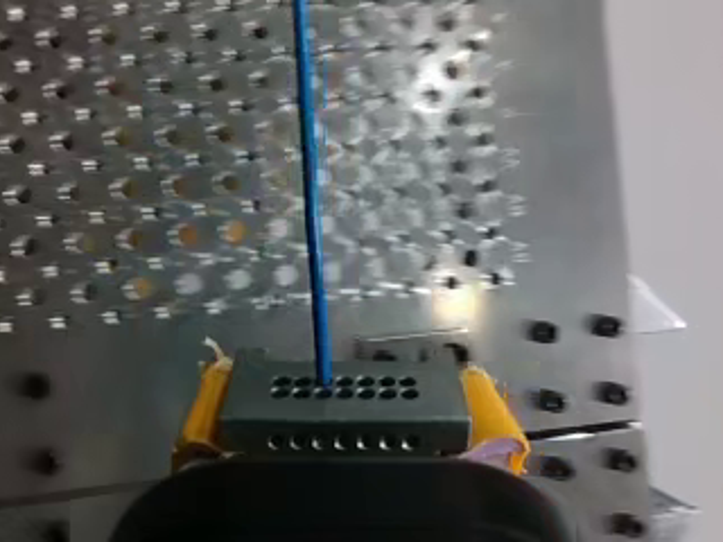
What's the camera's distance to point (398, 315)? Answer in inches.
Roughly 11.4 inches
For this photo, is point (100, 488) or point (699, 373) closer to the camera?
Point (100, 488)
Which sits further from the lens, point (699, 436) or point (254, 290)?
Point (699, 436)
